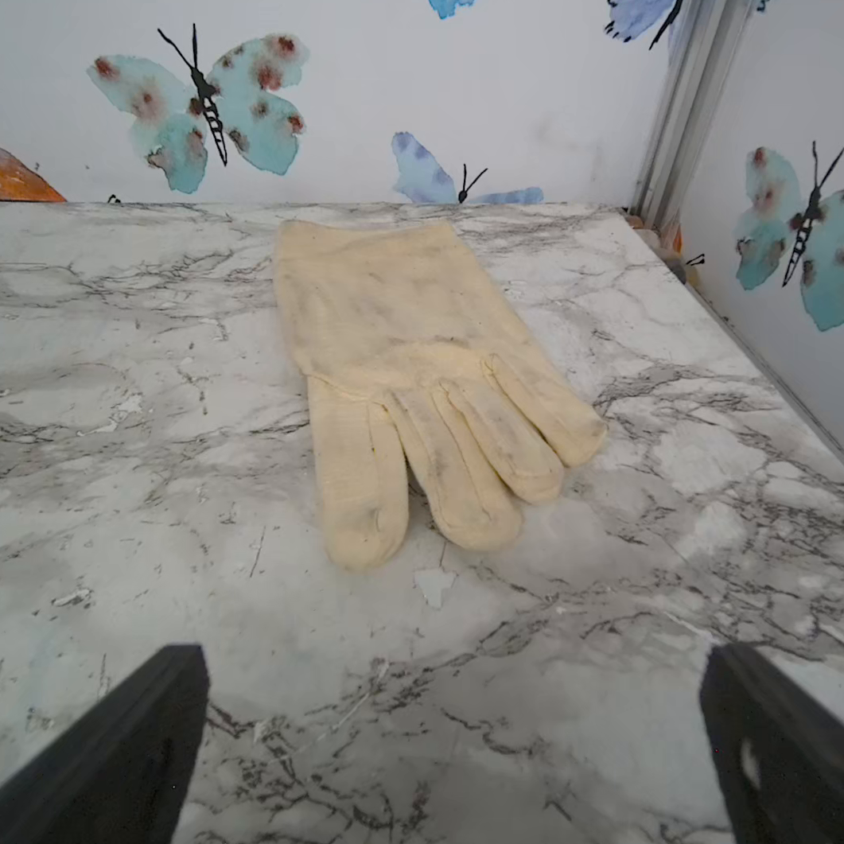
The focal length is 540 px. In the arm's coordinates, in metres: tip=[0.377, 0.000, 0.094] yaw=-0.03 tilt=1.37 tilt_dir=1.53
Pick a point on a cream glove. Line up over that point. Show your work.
Cream glove: at (434, 380)
Spot straight below the gripper: (420, 829)
Offset right in the picture ≈ 0.000 m
Offset up in the picture ≈ 0.162 m
Picture right, in the arm's axes = (cos(yaw), sin(yaw)) = (cos(-0.03), sin(-0.03)) = (1.000, -0.030)
Picture up, in the arm's axes = (-sin(yaw), cos(yaw)) = (0.030, 1.000)
Move = offset right * picture right + offset up * picture up = 0.000 * (1.000, -0.030) + 0.162 * (0.030, 1.000) = (0.005, 0.162) m
Goal = tip + move = (0.377, 0.000) + (0.005, 0.162) = (0.382, 0.162) m
Length of the move = sqrt(0.005^2 + 0.162^2) = 0.162 m
Lined up before the move (within 0.02 m)? 0.162 >= 0.02, so no
